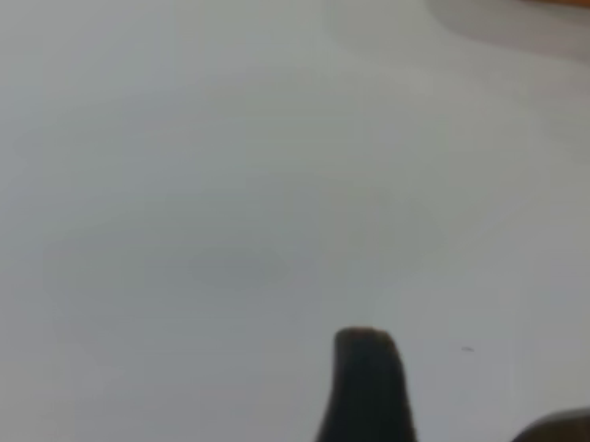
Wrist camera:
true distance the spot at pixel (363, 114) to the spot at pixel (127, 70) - 139mm.
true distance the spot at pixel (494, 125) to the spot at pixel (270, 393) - 194mm.
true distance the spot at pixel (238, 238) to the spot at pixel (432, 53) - 160mm.
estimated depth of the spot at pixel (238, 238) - 513mm.
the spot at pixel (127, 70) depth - 555mm.
